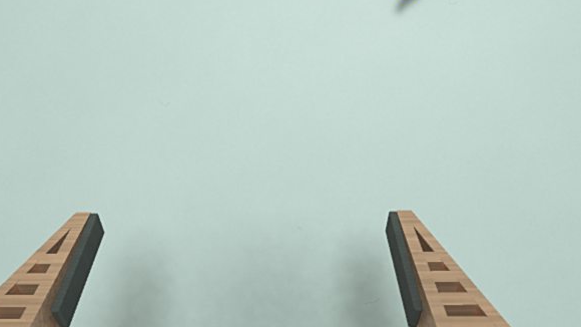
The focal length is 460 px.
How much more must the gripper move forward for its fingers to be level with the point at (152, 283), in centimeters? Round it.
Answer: 3
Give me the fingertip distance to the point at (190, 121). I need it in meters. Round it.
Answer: 0.08
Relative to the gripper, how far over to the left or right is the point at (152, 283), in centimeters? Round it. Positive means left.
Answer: +5
